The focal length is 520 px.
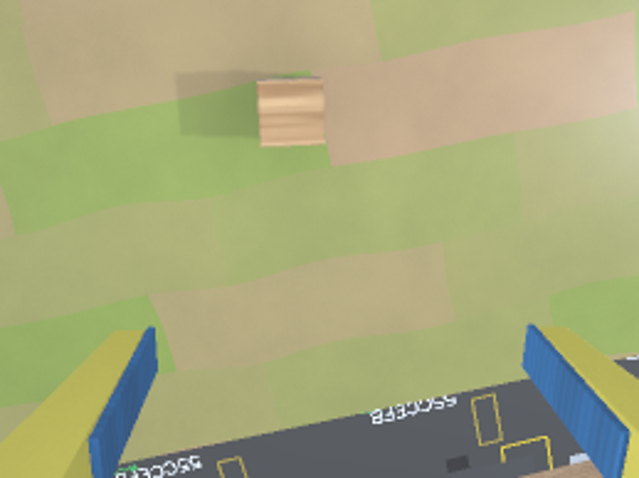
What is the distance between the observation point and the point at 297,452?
326 mm

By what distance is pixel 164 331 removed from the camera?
0.292m

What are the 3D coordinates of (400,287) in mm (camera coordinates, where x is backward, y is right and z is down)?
(-294, 45, 26)

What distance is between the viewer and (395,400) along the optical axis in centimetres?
31.9

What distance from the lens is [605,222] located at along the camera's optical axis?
291 millimetres

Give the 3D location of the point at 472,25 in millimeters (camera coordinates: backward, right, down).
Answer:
(-249, 76, -106)

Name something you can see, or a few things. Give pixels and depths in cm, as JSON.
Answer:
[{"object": "block", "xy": [292, 112], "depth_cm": 22.7}]

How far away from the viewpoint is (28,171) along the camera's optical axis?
10.05 inches

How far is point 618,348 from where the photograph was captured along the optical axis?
1.048 feet

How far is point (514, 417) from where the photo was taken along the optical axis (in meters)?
0.331

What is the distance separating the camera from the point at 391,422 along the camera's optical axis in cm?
32.5
